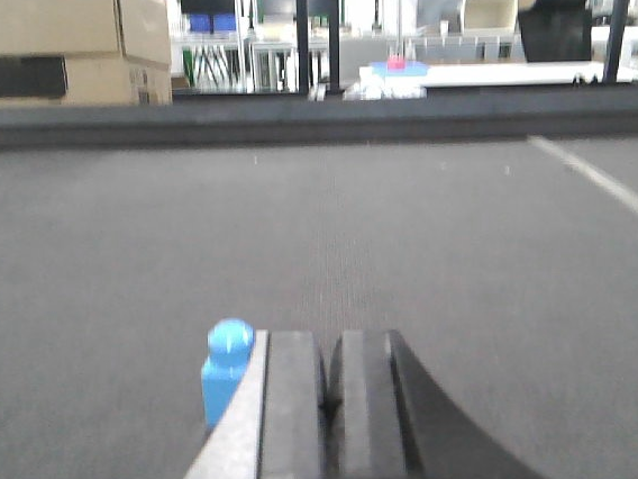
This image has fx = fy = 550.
Measured from the camera, the block @ (x=227, y=368) is 13.0 inches away.
From the point at (x=446, y=317) to the block @ (x=227, y=368) it is 7.7 inches.
The point at (x=565, y=437) appears at a camera distance of 12.7 inches.
The estimated depth of the point at (x=581, y=117) from the camera is 38.6 inches.
The straight-line distance between the point at (x=503, y=353) and the point at (x=553, y=412) is 2.5 inches.
In this image, the depth of the point at (x=573, y=408) is roughly 13.6 inches.
Seen from the camera, the point at (x=553, y=412) lies at a depth of 13.5 inches.
The point at (x=507, y=292) and the point at (x=503, y=353) differ in depth, and the closer of them is the point at (x=503, y=353).
